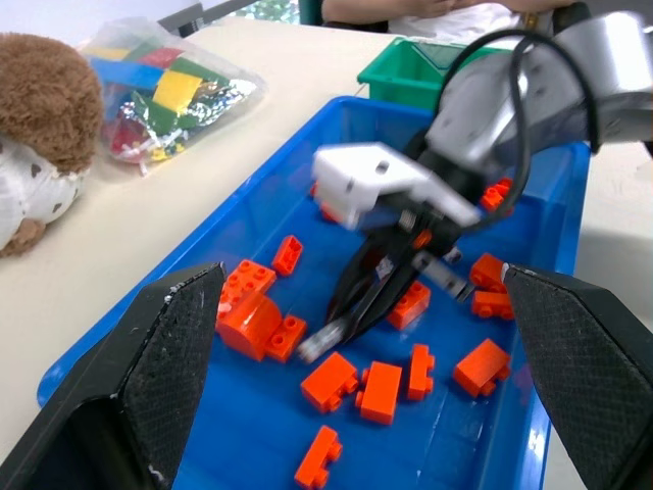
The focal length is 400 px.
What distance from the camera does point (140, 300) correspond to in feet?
0.237

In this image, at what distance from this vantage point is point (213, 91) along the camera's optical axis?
490 mm

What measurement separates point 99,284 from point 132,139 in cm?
18.8

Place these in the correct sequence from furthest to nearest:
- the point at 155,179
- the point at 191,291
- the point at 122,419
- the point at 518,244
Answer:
the point at 155,179, the point at 518,244, the point at 191,291, the point at 122,419

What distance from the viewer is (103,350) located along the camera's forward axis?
0.063 m

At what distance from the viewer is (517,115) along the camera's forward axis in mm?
203

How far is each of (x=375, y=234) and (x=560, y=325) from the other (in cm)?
17.8

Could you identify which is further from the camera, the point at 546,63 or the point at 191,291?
the point at 546,63

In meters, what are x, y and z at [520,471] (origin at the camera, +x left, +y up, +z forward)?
(-0.077, -0.089, 0.159)

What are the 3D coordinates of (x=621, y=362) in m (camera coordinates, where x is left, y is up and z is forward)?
(-0.045, -0.018, 0.061)

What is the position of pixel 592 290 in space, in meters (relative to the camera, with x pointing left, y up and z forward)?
(-0.049, -0.008, 0.074)

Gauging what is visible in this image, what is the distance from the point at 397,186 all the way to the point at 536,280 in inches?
4.38

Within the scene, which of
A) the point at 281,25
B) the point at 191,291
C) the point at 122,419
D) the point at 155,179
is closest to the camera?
the point at 122,419

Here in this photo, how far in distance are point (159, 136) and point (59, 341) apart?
24.8 centimetres

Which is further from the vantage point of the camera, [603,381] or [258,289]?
[258,289]

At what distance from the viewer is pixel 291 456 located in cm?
21.7

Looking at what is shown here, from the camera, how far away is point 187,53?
1.714ft

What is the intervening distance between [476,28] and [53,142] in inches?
35.18

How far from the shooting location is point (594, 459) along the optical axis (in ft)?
0.220

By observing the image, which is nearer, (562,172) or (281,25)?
(562,172)

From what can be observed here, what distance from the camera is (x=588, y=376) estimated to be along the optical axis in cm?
6.9

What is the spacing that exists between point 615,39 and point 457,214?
0.116 m

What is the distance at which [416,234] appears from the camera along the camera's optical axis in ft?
0.738
